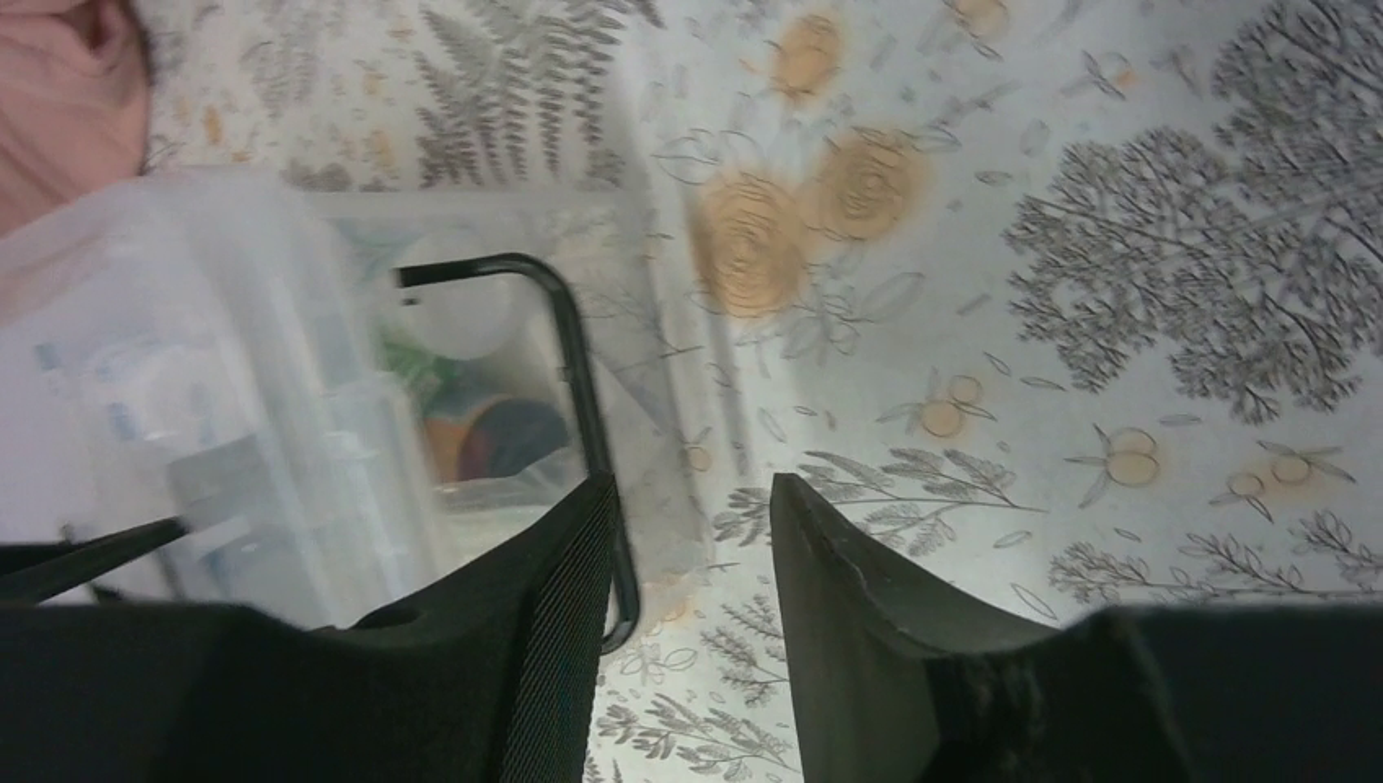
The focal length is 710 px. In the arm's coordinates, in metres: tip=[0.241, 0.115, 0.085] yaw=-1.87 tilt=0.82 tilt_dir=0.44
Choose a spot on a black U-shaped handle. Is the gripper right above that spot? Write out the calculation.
Black U-shaped handle: at (521, 265)
Spot straight below the gripper: (854, 395)
Error right in the image: about -0.062 m
Error up in the image: about 0.041 m
Image right, in the arm's axes = (cos(yaw), sin(yaw)) = (cos(-1.87), sin(-1.87)) = (-0.295, -0.956)
Image up, in the arm's axes = (-sin(yaw), cos(yaw)) = (0.956, -0.295)
Move = error right * image right + error up * image up = -0.062 * (-0.295, -0.956) + 0.041 * (0.956, -0.295) = (0.057, 0.047) m
Target = tip + move = (0.241, 0.115) + (0.057, 0.047) = (0.298, 0.162) m
Distance to move = sqrt(0.057^2 + 0.047^2) = 0.074 m
Lined up (within 0.02 m)? 0.074 >= 0.02, so no
